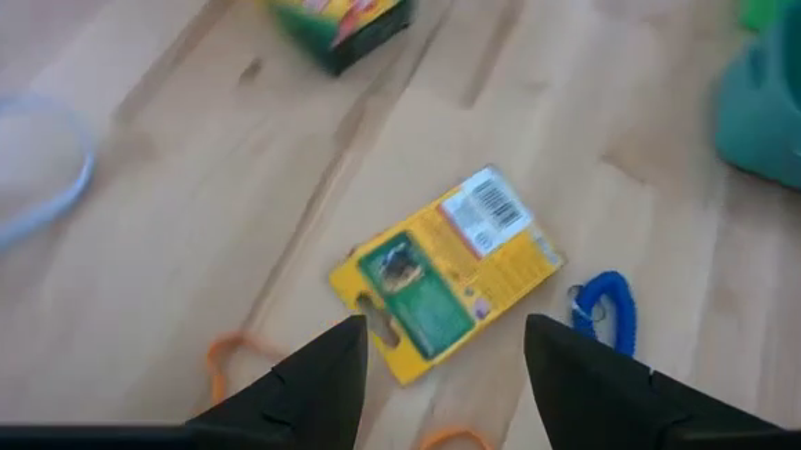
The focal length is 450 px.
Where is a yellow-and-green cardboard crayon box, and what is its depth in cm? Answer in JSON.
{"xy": [441, 271], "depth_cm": 23.4}
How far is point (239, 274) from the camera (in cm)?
22.5
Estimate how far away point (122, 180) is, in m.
0.23
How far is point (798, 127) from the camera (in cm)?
25.3
